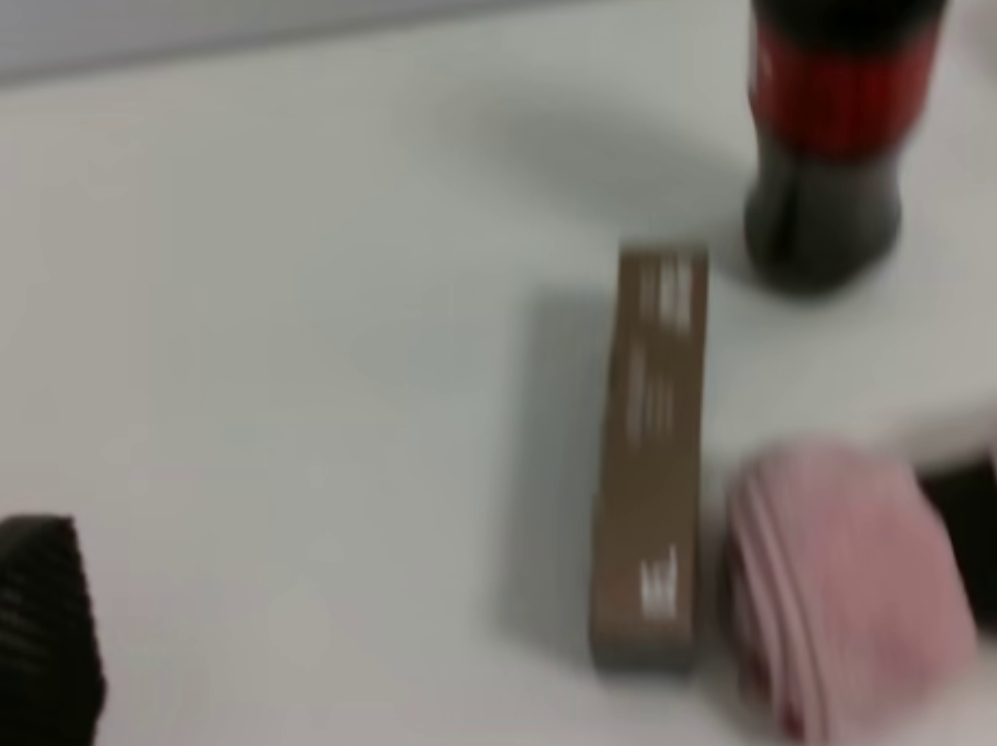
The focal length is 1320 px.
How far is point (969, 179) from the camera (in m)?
0.553
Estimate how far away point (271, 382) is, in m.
0.527
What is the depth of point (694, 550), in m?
0.414
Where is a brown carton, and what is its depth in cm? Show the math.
Location: (651, 439)
Opposite edges: (642, 669), (654, 248)
Span in the image = √((654 - 642)² + (669 - 248)²) = 421 px
True span ≈ 14.2 cm
Depth = focal length × true span / span in the image = 1320 × 14.2 / 421 = 44.5 cm
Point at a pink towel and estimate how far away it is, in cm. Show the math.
Location: (849, 614)
Opposite edges: (796, 443), (881, 725)
Span in the image = √((881 - 796)² + (725 - 443)²) = 295 px
True span ≈ 8.7 cm
Depth = focal length × true span / span in the image = 1320 × 8.7 / 295 = 38.9 cm
